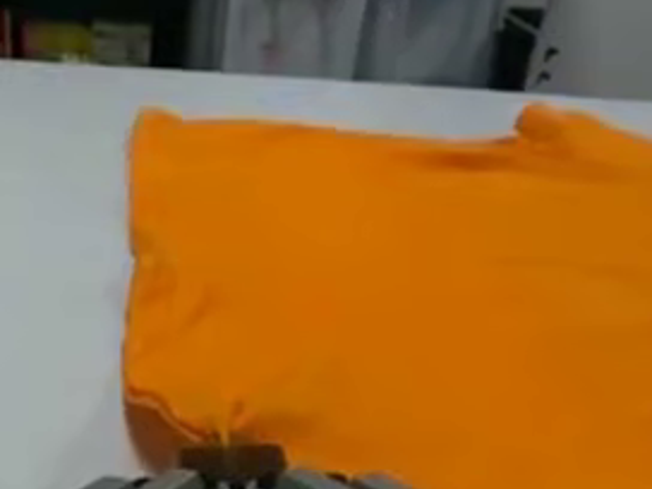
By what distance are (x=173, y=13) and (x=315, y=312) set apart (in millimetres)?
1750

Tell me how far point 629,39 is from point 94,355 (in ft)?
7.458

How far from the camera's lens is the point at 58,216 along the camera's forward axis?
1.476 ft

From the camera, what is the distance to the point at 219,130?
1.934 ft

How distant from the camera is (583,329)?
1.411 ft

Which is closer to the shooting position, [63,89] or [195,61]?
[63,89]

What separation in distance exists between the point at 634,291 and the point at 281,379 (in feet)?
0.778

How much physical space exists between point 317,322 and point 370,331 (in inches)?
1.02

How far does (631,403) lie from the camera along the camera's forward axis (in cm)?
37.4

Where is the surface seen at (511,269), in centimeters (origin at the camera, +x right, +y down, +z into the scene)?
(10.3, 1.5, 47.6)

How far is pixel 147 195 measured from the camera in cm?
47.6

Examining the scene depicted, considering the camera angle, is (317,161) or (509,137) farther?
(509,137)

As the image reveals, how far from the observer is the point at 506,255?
0.491 metres

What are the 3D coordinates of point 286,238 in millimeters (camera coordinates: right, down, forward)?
(-25, -3, 460)

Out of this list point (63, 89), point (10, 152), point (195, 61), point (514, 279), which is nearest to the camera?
point (514, 279)

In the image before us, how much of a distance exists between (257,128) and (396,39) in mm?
1649

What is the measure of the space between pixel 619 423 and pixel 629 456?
0.067 feet

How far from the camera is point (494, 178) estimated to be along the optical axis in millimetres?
598

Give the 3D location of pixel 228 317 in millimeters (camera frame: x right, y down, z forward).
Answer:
(-48, 35, 378)

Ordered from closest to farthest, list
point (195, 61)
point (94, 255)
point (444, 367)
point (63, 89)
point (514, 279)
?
point (444, 367) < point (94, 255) < point (514, 279) < point (63, 89) < point (195, 61)

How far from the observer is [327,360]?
1.187ft

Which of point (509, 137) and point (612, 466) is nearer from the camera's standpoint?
point (612, 466)

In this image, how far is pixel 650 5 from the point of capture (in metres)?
2.294
